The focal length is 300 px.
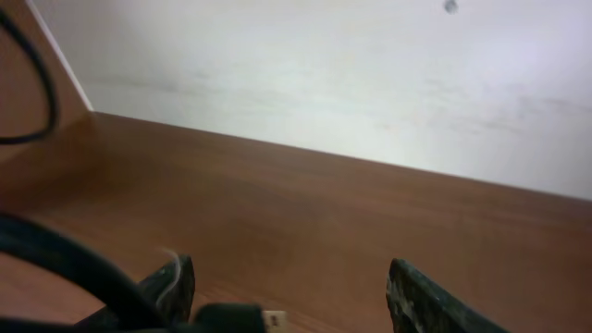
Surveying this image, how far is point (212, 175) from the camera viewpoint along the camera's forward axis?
2.339ft

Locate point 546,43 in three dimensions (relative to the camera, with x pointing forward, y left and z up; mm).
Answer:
(448, -380, 184)

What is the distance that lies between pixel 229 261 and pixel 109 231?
27.1cm

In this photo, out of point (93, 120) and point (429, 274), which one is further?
point (93, 120)

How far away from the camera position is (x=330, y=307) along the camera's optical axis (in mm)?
449

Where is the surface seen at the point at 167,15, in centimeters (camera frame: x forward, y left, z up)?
(68.2, 28.8, 34.3)

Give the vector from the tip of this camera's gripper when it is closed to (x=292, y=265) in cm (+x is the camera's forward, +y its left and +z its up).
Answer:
(41.5, 0.1, -13.6)

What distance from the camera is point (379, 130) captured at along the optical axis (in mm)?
647

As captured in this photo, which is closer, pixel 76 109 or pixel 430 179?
pixel 430 179

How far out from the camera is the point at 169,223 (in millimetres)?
605

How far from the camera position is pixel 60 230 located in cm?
61.3

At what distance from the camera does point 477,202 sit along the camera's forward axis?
583mm

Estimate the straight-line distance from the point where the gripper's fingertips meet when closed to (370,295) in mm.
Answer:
416

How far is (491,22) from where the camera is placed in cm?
45.8

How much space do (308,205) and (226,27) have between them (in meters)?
0.418

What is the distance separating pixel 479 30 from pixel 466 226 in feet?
1.090

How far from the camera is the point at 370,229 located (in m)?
0.553

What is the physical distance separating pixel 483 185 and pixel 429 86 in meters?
0.243

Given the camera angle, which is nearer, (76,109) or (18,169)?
(18,169)

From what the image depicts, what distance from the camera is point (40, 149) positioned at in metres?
0.871

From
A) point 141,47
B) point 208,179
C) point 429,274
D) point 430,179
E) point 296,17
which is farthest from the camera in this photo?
point 141,47

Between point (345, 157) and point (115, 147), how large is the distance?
64.1 cm

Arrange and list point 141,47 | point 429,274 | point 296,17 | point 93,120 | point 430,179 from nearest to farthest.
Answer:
1. point 429,274
2. point 296,17
3. point 430,179
4. point 141,47
5. point 93,120

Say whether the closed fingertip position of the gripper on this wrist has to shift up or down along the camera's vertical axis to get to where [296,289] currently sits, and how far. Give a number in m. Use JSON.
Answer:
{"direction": "down", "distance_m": 0.163}

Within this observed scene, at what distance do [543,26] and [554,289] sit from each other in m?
0.389

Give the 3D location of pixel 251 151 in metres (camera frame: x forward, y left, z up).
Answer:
(0.777, 0.110, 0.036)

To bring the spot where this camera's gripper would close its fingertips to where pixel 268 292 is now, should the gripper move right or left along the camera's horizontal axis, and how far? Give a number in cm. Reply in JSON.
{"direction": "left", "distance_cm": 3.9}
